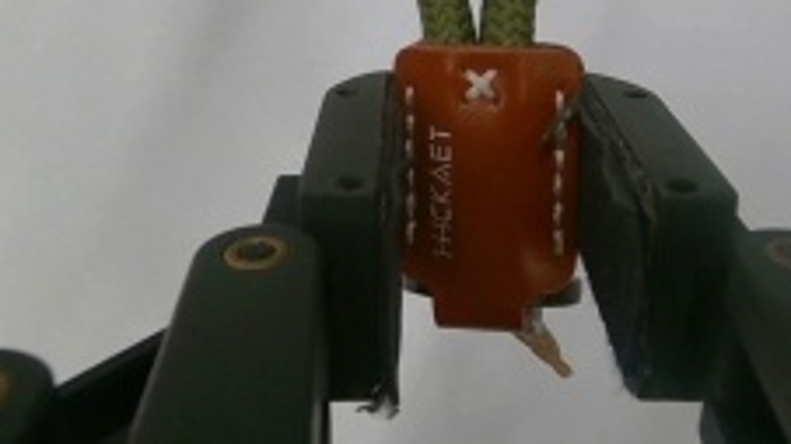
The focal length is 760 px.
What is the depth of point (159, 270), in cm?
23.4
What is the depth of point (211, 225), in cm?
23.5
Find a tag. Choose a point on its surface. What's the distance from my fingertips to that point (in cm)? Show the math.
Where the fingertips would meet: pixel (471, 117), depth ~ 10.8 cm
Tag: pixel (484, 96), depth ~ 10.1 cm
Forward = object depth - fingertip depth = 10.1 - 10.8 = -0.7 cm
Right of the fingertips ~ 0.2 cm
Down from the fingertips ~ -0.3 cm
Distance = sqrt(forward**2 + right**2 + down**2) = sqrt((-0.7)**2 + 0.2**2 + (-0.3)**2) = 0.8 cm
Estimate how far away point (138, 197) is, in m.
0.23
